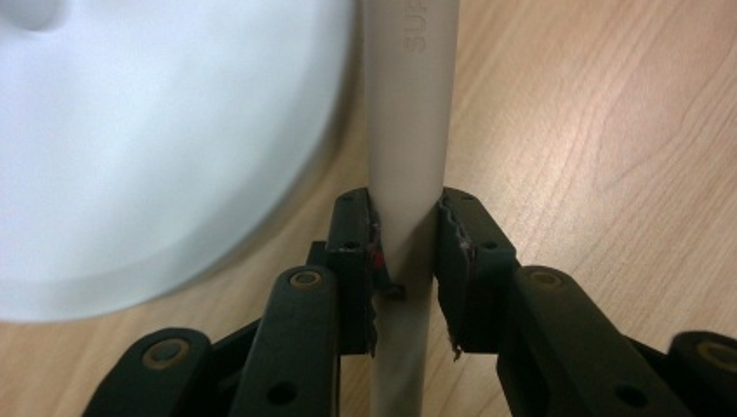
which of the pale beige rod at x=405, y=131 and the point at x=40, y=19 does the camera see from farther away The point at x=40, y=19.
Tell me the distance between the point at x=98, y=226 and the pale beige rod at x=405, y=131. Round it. 4 inches.
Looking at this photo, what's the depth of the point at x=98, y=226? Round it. 5 inches.
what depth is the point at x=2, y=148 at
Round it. 5 inches.
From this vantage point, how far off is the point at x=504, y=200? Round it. 5 inches.
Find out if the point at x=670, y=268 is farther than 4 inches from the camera Yes.
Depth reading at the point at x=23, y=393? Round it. 5 inches.
